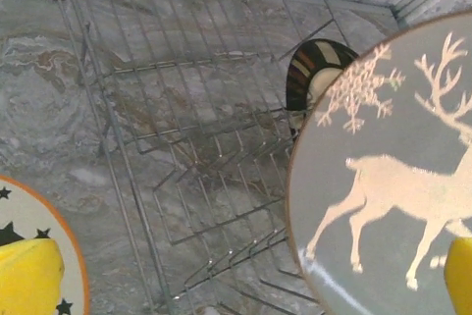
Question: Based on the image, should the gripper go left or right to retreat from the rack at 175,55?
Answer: right

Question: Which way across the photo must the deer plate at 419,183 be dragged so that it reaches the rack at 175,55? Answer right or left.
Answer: left

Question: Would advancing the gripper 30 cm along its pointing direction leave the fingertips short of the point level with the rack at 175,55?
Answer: yes

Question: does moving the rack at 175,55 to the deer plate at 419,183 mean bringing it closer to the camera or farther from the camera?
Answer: closer

